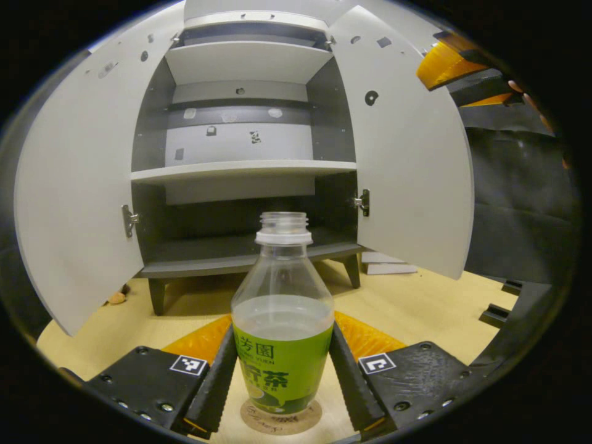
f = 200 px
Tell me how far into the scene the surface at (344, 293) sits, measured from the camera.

I'd say 41.3 cm.

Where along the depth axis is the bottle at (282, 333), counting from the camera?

Its depth is about 8.2 cm.

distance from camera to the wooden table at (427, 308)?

It's 30.9 cm away.

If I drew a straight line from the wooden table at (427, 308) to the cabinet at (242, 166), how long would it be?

Best guess: 48.3 cm.

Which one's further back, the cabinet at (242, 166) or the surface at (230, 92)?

Looks like the surface at (230, 92).

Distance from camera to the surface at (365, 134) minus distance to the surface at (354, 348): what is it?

26.2 cm farther.

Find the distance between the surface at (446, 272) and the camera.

Depth: 20.8 cm.

